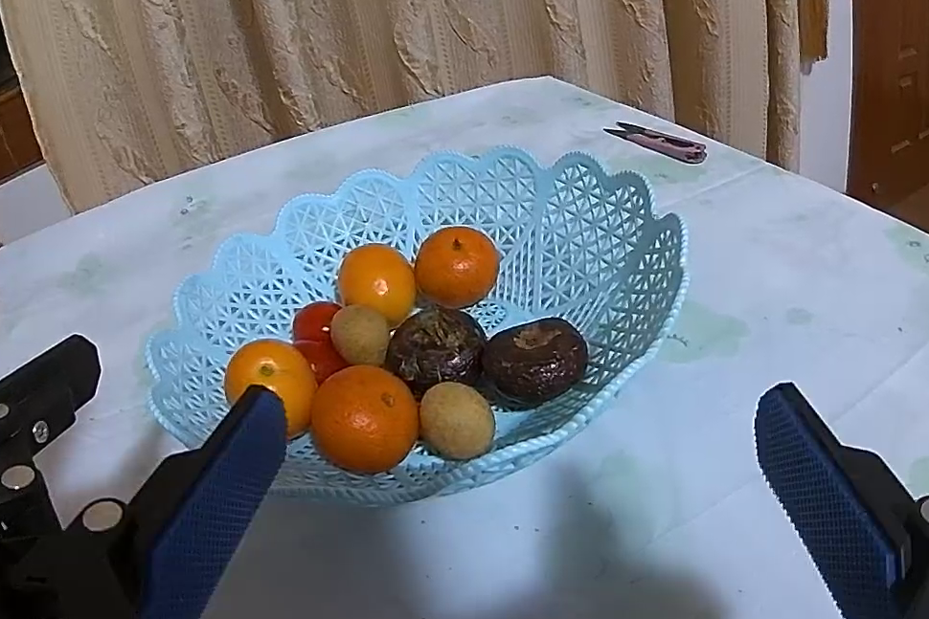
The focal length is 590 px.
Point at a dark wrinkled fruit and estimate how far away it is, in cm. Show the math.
Position in the image: (534, 362)
Edges: (488, 383), (584, 338)
Size in the image = sqrt((584 - 488)**2 + (383 - 338)**2) = 106 px
Real size ~ 3.8 cm
Distance from the camera = focal length * real size / size in the image = 590 * 3.8 / 106 = 21.2 cm
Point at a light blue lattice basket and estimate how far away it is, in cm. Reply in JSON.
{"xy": [588, 254], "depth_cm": 26.4}
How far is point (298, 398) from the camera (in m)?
0.186
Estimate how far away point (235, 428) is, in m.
0.088
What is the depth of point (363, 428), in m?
0.181
